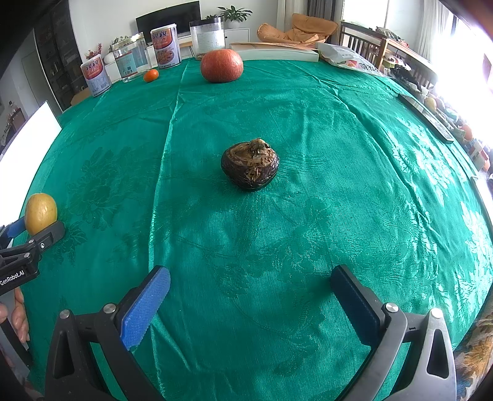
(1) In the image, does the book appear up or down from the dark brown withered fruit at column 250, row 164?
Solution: up
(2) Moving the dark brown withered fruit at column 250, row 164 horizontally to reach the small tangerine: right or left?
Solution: left
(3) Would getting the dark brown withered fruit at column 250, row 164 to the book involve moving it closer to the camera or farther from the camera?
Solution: farther
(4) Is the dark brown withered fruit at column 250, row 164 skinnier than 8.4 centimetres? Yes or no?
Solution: Yes.
